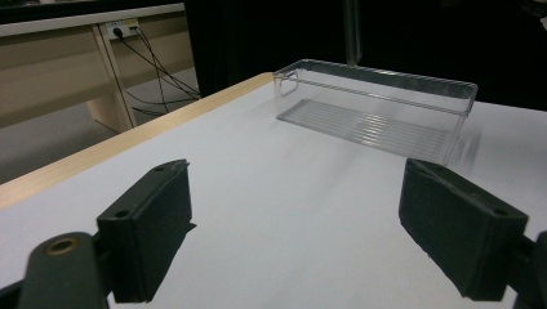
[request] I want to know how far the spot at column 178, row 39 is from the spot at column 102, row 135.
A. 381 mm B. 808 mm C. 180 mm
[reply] B. 808 mm
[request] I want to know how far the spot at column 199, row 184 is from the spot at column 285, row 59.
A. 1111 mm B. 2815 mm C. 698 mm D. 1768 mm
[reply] A. 1111 mm
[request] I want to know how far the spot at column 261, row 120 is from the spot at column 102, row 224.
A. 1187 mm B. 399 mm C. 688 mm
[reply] B. 399 mm
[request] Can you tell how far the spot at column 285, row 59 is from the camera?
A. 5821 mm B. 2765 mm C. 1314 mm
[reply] C. 1314 mm
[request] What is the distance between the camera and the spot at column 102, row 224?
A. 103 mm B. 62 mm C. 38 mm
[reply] B. 62 mm
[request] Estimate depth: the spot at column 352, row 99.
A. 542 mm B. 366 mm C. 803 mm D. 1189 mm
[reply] B. 366 mm
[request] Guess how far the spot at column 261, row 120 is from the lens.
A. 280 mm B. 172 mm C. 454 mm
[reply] C. 454 mm
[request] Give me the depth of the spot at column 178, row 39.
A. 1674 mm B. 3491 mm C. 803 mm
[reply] A. 1674 mm
